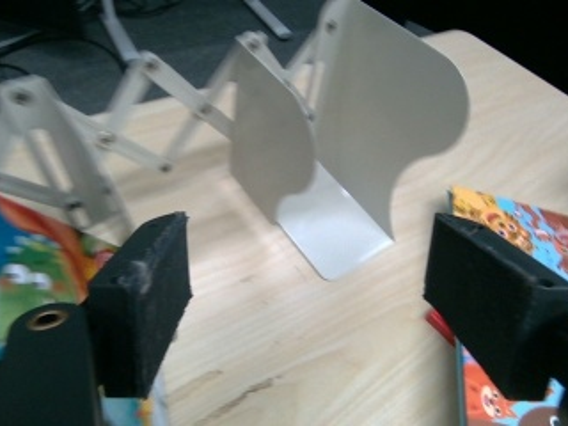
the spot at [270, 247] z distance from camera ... 348 mm.
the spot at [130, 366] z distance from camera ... 70 mm.
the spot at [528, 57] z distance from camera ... 1228 mm.
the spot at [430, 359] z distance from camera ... 305 mm.
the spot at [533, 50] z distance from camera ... 1204 mm.
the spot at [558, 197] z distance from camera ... 443 mm.
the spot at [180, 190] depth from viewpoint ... 374 mm.
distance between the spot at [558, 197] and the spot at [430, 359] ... 275 mm.
